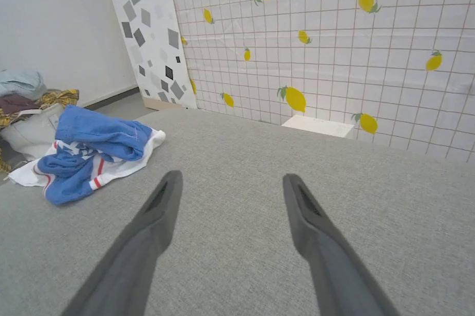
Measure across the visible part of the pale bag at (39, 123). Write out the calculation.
True span ≈ 33.2 cm
Endpoints: (15, 150), (59, 103)
Apparent span = √((59 - 15)² + (150 - 103)²) = 64 px
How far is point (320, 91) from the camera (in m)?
0.847
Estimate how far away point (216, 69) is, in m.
1.106
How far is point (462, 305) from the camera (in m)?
0.159
